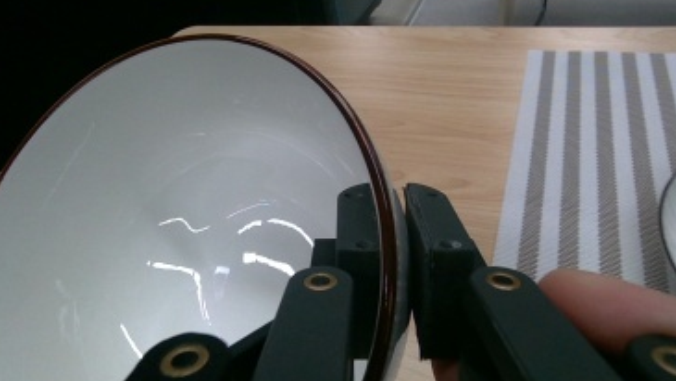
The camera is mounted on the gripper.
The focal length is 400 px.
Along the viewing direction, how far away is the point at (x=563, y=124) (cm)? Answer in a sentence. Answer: Along the camera's viewing axis, the point at (x=563, y=124) is 31.9 cm out.
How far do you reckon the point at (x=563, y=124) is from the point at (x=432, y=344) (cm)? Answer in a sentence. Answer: The vector from the point at (x=563, y=124) to the point at (x=432, y=344) has a length of 30.6 cm.
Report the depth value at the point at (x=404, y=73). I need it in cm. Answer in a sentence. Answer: The point at (x=404, y=73) lies at roughly 41.8 cm from the camera.
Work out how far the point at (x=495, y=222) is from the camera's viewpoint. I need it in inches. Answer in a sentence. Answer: From the viewpoint of this photo, the point at (x=495, y=222) is 10.6 in away.
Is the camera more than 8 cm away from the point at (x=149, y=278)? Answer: Yes.
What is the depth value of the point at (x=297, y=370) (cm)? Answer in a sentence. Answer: The point at (x=297, y=370) is at a depth of 5.2 cm.
